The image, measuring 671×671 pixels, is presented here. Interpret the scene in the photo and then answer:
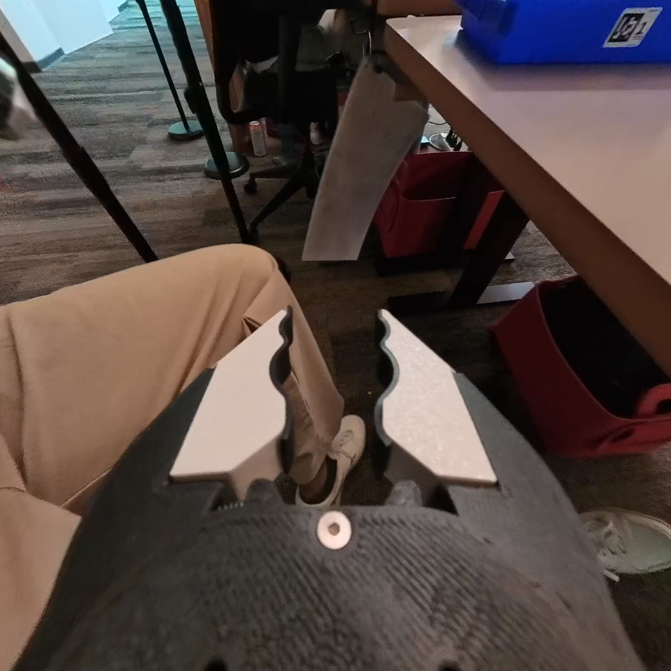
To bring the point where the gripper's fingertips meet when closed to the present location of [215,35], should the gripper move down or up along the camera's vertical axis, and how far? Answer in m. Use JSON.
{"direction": "up", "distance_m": 0.769}

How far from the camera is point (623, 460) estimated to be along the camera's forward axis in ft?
2.441

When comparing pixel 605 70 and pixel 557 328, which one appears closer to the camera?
pixel 605 70

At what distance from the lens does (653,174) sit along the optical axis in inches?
7.97

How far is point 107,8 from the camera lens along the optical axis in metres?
3.414

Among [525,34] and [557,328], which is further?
[557,328]

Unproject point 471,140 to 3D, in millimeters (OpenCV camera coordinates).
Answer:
(137, -196, 283)

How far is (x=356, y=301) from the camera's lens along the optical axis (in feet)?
3.452

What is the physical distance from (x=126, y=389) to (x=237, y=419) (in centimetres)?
22.1

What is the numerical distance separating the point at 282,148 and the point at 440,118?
1.097 m

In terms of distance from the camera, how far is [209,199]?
4.671ft

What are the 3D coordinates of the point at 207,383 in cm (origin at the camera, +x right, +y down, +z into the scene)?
(-4.0, 1.5, 8.7)

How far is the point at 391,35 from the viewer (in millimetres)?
447

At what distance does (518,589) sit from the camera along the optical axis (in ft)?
0.142

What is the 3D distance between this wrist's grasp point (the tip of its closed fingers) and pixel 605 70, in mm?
464

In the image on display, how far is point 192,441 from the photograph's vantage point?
0.069 meters

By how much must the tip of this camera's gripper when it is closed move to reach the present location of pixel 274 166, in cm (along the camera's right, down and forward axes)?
(-34.7, -94.6, 144.8)

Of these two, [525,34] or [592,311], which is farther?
[592,311]

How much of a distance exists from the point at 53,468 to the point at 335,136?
0.733m

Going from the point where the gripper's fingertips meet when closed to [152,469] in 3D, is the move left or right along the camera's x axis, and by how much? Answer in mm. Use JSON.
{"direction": "left", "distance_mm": 41}

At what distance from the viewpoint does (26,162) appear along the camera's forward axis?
1624 millimetres

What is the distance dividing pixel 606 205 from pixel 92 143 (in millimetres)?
2574

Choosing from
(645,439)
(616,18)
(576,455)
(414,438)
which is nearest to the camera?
(414,438)

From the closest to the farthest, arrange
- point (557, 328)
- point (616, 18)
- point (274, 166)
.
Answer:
point (616, 18)
point (557, 328)
point (274, 166)

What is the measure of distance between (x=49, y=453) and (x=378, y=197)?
91.7 cm

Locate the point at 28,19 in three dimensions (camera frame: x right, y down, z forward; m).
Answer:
(-2.667, -2.749, 2.446)

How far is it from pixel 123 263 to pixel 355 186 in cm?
102.3
